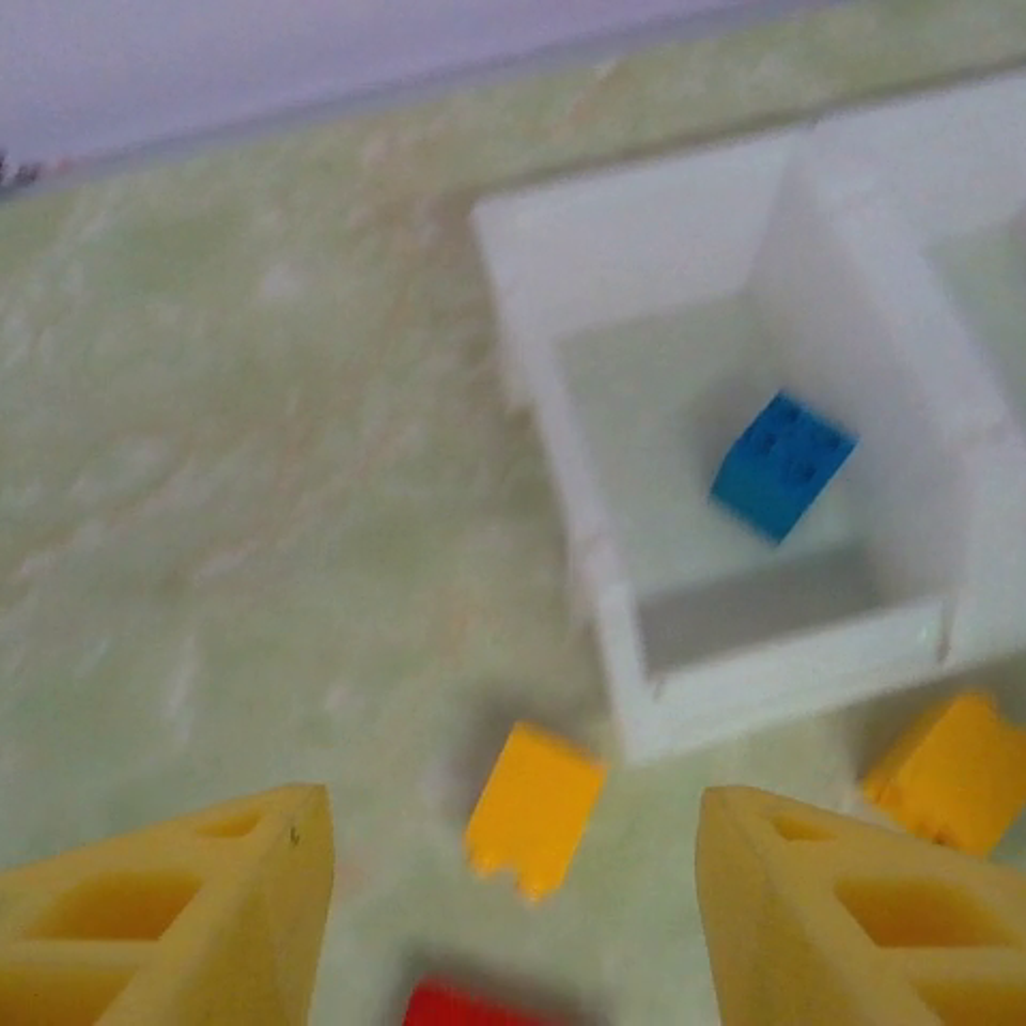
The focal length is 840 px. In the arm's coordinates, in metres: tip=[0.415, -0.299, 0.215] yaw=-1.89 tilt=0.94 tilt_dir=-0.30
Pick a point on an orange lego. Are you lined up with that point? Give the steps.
Orange lego: pixel (535, 804)
Spot straight below the gripper: (527, 847)
Offset right in the image ~ 0.003 m
Offset up in the image ~ 0.011 m
Image right, in the arm's axes = (cos(yaw), sin(yaw)) = (cos(-1.89), sin(-1.89)) = (-0.314, -0.949)
Image up, in the arm's axes = (-sin(yaw), cos(yaw)) = (0.949, -0.314)
Move = offset right * image right + offset up * image up = 0.003 * (-0.314, -0.949) + 0.011 * (0.949, -0.314) = (0.009, -0.006) m
Target = tip + move = (0.415, -0.299) + (0.009, -0.006) = (0.424, -0.305) m
Distance to move = sqrt(0.009**2 + (-0.006)**2) = 0.011 m
Lined up (within 0.02 m)? 0.011 < 0.02, so yes
